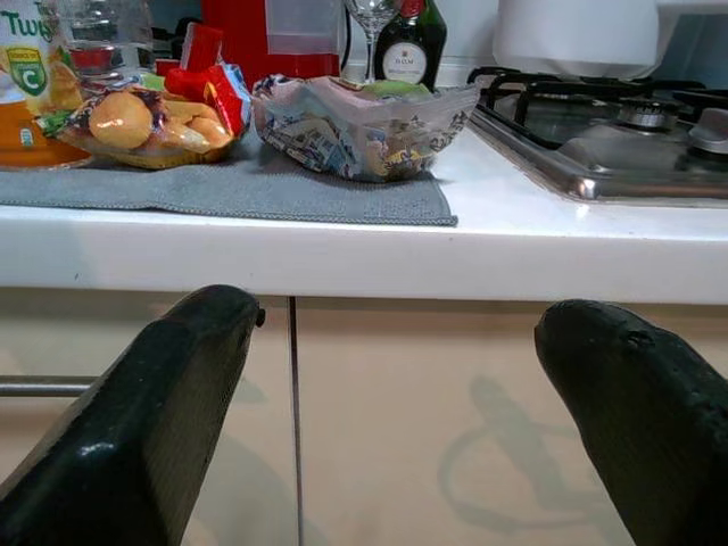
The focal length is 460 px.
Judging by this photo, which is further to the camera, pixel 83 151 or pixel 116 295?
pixel 83 151

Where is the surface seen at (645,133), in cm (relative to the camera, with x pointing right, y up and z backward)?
(23.5, 11.1, -38.0)

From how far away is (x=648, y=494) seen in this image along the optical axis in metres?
0.070

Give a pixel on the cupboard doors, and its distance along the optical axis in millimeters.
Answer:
(454, 421), 273 millimeters

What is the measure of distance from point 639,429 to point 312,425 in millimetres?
227

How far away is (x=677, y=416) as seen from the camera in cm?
6.3

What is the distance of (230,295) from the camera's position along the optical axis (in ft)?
0.307

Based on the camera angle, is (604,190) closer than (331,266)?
No

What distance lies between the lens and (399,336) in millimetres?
243

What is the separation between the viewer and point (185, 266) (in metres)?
0.203

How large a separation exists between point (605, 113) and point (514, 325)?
313 mm

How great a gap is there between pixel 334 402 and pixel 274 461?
63 mm

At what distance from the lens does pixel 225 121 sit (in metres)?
0.249

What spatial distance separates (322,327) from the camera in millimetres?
239

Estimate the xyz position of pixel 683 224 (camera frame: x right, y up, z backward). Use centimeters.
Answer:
(15.4, 2.0, -21.9)

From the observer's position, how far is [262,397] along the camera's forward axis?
26.3cm

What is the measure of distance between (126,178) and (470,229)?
0.554 ft
